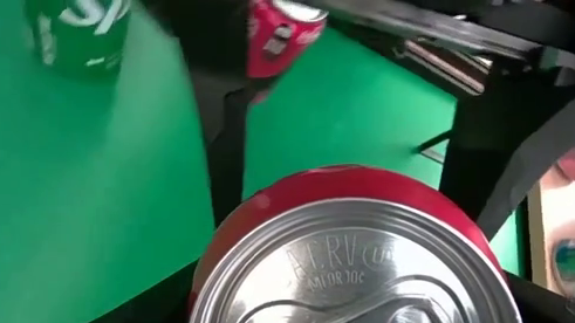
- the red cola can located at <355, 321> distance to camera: 66 mm
